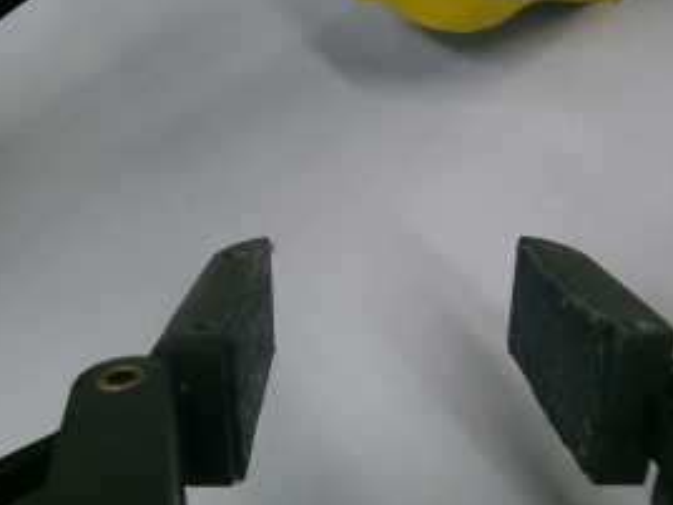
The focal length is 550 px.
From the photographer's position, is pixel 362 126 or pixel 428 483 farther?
pixel 362 126

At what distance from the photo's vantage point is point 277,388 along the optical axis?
15.1cm

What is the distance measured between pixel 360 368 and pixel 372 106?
0.10 m

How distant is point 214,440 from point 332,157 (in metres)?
0.13

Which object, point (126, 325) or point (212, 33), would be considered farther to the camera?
point (212, 33)

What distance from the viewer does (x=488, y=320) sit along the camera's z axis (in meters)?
0.14

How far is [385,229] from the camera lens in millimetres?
165

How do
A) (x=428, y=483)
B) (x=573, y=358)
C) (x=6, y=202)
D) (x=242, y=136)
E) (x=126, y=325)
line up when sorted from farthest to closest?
1. (x=6, y=202)
2. (x=242, y=136)
3. (x=126, y=325)
4. (x=428, y=483)
5. (x=573, y=358)

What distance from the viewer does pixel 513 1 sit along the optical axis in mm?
163

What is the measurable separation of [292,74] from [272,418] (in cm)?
13.8

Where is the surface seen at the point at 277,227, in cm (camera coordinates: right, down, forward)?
(-1.9, -0.8, 18.1)

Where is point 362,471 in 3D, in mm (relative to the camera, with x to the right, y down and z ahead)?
(6, 52, 131)

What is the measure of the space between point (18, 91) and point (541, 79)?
0.27 meters

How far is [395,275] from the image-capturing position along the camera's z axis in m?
0.16

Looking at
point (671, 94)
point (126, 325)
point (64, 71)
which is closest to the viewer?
point (671, 94)

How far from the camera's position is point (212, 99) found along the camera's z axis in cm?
23.1

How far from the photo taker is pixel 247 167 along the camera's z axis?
0.659 ft

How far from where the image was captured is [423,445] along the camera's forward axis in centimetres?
12.9

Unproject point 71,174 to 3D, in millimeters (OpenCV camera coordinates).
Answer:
(-114, -34, 238)

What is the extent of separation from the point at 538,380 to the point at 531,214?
0.234ft

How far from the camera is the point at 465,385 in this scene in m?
0.13

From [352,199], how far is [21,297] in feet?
0.44

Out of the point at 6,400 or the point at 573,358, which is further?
the point at 6,400
